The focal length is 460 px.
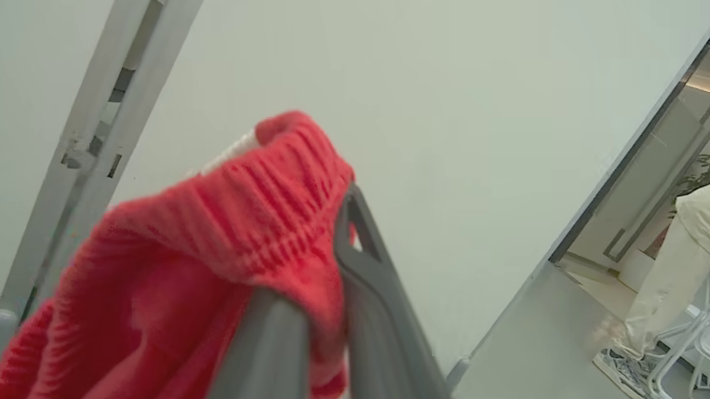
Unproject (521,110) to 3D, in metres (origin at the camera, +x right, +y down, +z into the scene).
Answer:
(0.289, -0.157, 0.815)

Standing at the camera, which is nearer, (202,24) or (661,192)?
(202,24)

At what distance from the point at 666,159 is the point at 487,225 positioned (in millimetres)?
3500

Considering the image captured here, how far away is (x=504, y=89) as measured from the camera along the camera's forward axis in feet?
2.552

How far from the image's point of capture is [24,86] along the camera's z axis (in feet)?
1.582

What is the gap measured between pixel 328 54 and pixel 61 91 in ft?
1.106

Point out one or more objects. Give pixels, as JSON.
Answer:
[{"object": "red elastic waistband", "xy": [267, 192]}]

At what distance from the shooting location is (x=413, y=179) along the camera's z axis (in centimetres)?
79.2

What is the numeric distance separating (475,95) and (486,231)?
30.4cm

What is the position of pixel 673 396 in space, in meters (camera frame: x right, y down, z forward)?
(1.597, 0.991, 2.391)

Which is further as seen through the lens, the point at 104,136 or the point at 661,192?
the point at 661,192

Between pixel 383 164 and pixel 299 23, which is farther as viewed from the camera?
pixel 383 164

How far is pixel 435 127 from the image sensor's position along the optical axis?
755 millimetres

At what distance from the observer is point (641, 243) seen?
154.56 inches

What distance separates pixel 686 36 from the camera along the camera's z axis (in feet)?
3.007

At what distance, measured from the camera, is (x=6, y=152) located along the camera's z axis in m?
0.504

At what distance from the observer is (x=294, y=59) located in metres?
0.600

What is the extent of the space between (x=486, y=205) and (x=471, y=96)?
23.9cm
